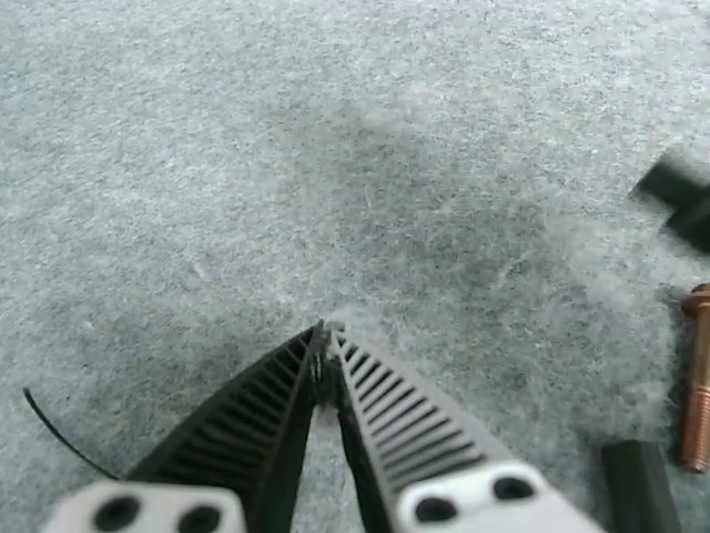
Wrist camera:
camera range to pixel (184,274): 24.5 centimeters
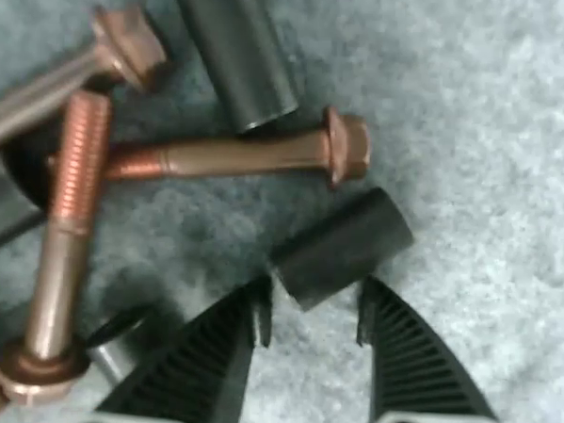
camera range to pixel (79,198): 9.3 centimeters
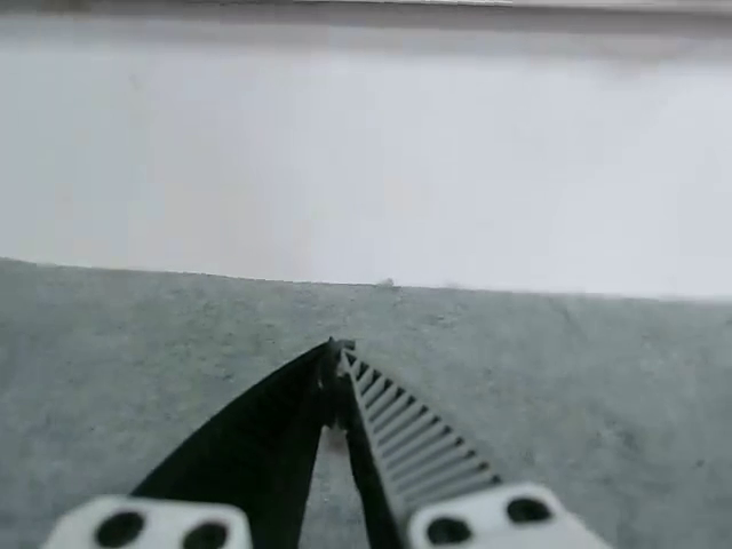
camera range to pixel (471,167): 43.0 centimeters
